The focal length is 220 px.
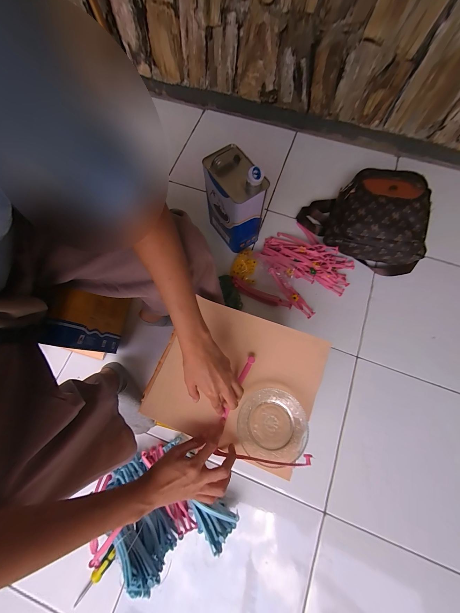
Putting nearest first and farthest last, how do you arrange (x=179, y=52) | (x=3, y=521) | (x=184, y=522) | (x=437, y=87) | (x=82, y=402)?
(x=3, y=521), (x=82, y=402), (x=184, y=522), (x=437, y=87), (x=179, y=52)

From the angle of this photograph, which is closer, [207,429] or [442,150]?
[207,429]

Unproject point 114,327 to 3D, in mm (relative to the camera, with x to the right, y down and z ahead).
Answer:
(-316, 56, 603)

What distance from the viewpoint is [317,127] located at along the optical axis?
82.1 cm

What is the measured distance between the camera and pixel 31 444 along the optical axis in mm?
275

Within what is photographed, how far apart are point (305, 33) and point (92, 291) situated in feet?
3.00

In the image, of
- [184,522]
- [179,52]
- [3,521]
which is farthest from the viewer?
[179,52]

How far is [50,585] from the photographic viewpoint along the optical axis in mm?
513

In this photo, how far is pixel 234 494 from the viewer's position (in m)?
0.57

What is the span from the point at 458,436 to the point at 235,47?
1317mm

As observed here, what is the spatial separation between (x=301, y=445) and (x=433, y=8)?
3.288 feet

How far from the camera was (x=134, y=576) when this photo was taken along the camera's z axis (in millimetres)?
436

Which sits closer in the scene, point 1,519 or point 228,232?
point 1,519

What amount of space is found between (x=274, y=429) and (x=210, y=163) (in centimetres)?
59.5

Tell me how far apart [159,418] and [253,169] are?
0.55 meters

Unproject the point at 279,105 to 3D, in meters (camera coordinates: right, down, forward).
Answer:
(0.179, -0.730, 0.797)

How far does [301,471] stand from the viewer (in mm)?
594

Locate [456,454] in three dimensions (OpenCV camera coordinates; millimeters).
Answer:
(602, 393, 622)

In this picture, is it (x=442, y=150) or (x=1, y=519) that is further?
(x=442, y=150)

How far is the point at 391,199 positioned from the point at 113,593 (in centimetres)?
119.1

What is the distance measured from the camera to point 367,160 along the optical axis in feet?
2.81

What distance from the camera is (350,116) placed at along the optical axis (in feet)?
2.52

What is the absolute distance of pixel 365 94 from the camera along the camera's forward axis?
0.72 meters
